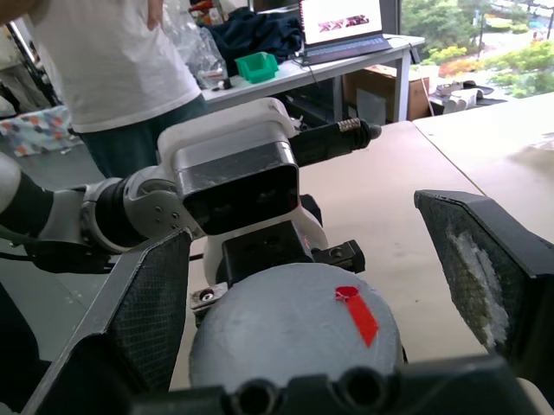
Q: What's the depth to the white shirt located at (x=112, y=70) (mm)? Digits only.
A: 980
Q: In this picture, how far from the camera is the ribbed grey lid located at (x=294, y=328) (mm)? Digits only.
A: 81
Q: What is the true 3D distance from the white shirt located at (x=112, y=70) to the point at (x=338, y=360) (mm)? Digits only.
A: 1116
Q: Which is closest to the camera between the point at (x=151, y=59) and the point at (x=338, y=360)?
A: point at (x=338, y=360)
Q: In three-dimensional space, how far apart are the ribbed grey lid located at (x=294, y=328) and the point at (x=267, y=76) (mm)? Digits only.
A: 1312
Q: Looking at this photo, is the point at (x=267, y=76) or the point at (x=87, y=325) farther from where the picture was taken?
A: point at (x=267, y=76)
Q: Say whether the point at (x=478, y=162) sits closer to the lens than the point at (x=234, y=277) does.
A: no
